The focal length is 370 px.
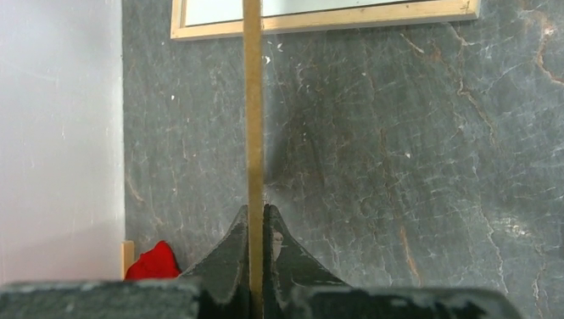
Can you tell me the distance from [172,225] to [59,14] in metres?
0.42

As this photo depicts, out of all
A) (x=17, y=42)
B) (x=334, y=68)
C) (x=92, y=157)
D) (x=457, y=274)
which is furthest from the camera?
(x=92, y=157)

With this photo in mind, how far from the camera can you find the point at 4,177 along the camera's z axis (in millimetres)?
565

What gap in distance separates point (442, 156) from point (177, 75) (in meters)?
0.43

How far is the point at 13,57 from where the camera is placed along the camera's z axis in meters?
0.57

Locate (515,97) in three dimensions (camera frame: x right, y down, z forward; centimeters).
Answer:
(21.4, -5.7, 34.8)

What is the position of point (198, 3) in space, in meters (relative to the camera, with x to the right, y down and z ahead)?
(-0.132, -0.243, 0.571)

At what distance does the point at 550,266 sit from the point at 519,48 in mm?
199

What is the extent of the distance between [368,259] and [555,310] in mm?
174

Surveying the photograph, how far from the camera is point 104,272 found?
2.298ft

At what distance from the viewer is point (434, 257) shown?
390 mm

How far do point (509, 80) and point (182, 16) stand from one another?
1.514 ft

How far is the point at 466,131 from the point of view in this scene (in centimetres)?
37.1

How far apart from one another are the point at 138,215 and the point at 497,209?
0.58m

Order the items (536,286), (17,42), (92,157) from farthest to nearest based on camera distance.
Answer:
(92,157) > (17,42) > (536,286)

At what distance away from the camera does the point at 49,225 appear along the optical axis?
620mm

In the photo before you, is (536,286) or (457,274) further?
(457,274)

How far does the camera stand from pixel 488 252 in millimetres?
363

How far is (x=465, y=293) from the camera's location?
0.112ft

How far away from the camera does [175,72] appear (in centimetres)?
61.0

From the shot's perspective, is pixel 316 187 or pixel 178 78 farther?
pixel 178 78

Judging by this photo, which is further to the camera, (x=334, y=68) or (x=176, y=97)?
(x=176, y=97)

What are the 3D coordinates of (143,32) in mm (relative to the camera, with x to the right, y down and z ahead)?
(-252, -230, 657)
